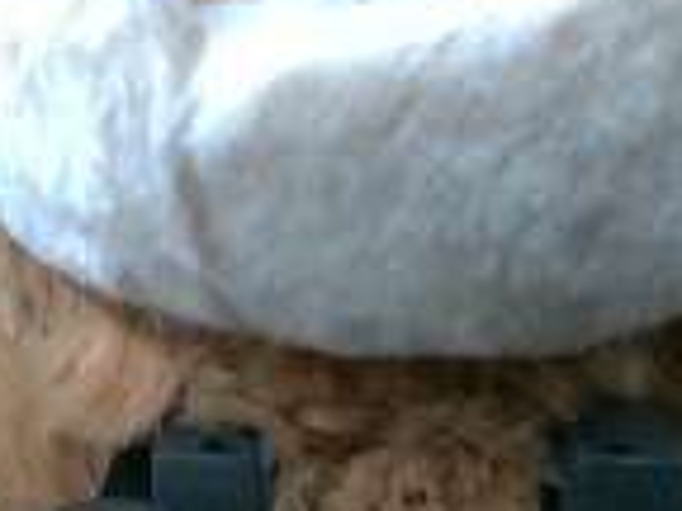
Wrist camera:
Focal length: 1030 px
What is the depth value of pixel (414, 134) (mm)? 73 mm
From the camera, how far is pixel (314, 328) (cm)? 8.3 cm
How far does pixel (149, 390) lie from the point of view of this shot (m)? 0.090 m
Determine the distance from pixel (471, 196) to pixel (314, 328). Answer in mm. 17 mm
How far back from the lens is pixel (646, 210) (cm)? 7.8 cm
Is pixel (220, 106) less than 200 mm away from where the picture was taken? yes
